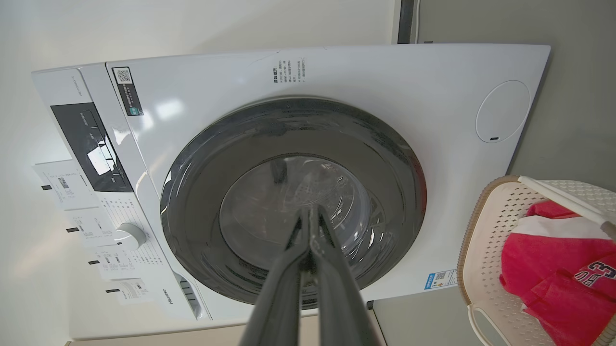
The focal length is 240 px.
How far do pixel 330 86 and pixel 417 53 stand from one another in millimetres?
128

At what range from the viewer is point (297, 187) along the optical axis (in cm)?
43.6

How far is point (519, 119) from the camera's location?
0.38 meters

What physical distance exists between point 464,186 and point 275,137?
36.8cm

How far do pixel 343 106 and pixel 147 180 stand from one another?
1.121 feet

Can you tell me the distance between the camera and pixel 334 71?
1.079 feet

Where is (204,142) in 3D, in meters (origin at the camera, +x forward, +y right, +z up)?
(0.329, -0.144, 0.043)

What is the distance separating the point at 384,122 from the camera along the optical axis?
32.9 cm

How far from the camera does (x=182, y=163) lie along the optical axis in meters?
0.33

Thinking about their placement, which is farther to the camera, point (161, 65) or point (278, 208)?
point (278, 208)

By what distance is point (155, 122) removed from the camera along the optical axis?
35.3 centimetres

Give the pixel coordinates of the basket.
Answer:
(486,231)

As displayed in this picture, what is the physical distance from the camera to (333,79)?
33.3 centimetres

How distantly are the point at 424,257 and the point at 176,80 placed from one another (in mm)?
599

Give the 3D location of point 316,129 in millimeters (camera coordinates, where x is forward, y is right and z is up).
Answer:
(332, 14, 61)

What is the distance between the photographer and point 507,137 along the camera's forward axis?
39.6 centimetres
